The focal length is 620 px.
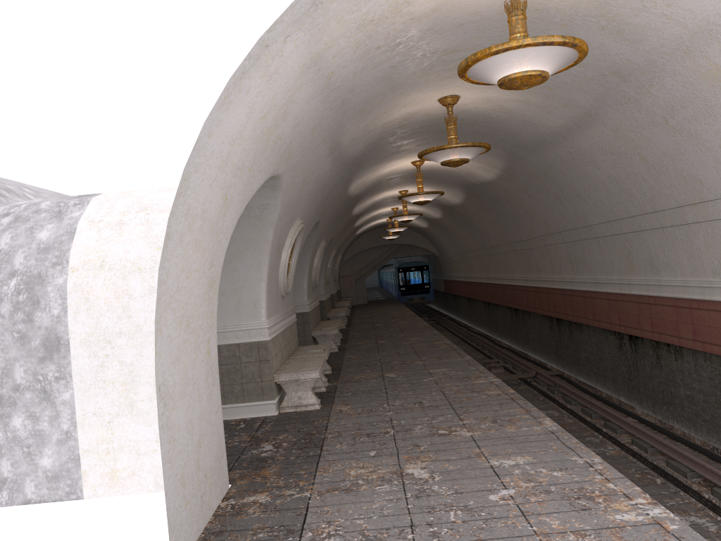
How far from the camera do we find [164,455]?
12.5ft

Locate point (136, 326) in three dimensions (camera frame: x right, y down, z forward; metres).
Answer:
(-1.95, 0.49, 5.43)

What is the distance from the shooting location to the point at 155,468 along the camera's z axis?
5.42 m

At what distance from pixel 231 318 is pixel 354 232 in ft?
59.3

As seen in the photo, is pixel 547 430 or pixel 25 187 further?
pixel 25 187

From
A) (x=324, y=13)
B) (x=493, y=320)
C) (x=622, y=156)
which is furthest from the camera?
(x=493, y=320)

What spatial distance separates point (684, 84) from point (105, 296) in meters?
5.88

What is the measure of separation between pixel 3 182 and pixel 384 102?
5.87 meters

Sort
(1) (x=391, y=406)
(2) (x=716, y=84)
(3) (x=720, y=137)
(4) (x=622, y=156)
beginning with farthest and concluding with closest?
(4) (x=622, y=156) > (1) (x=391, y=406) > (3) (x=720, y=137) > (2) (x=716, y=84)

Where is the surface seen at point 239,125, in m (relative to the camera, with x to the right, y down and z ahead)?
(-0.86, -1.03, 4.45)

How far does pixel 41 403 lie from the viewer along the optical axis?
17.8ft

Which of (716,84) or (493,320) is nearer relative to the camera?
(716,84)

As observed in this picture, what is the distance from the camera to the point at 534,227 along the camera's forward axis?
14.3 meters

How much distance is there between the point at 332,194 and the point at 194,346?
290 inches

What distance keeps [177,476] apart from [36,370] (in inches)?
86.6

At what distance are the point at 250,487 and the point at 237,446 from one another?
1460 millimetres

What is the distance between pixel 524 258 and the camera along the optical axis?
16.2 meters

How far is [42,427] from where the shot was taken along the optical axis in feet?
17.8

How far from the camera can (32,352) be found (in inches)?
214

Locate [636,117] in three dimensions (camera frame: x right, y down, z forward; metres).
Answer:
(3.27, -1.80, 7.39)

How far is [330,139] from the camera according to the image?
7.78 meters

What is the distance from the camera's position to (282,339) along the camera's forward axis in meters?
9.42
